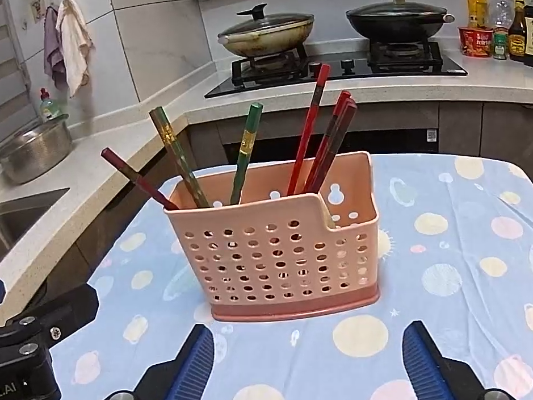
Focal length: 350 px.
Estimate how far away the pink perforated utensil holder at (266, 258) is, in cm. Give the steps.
True size: about 17.9 cm
Edge pixels: (185, 252), (377, 229)
Apparent size = sqrt((377 - 185)^2 + (252 - 229)^2) = 193 px
Depth = focal length * true size / apparent size = 350 * 17.9 / 193 = 32.5 cm
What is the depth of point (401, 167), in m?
0.534
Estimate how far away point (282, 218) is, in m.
0.289
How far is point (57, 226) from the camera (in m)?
0.493
